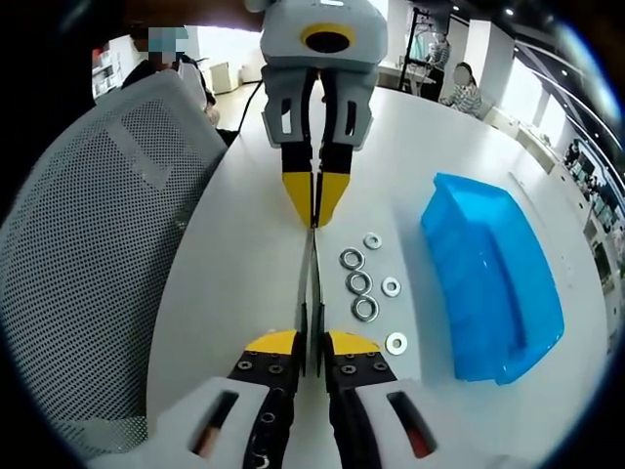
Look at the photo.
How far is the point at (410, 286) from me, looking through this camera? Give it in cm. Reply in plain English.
14.4 cm or so.
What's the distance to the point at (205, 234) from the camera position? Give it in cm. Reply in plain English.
The point at (205, 234) sits about 16.6 cm away.
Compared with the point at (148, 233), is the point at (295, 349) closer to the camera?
yes
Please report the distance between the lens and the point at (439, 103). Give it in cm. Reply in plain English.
167.3 cm or so.
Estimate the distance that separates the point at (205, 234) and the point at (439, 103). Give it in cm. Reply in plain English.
The distance is about 266.2 cm.
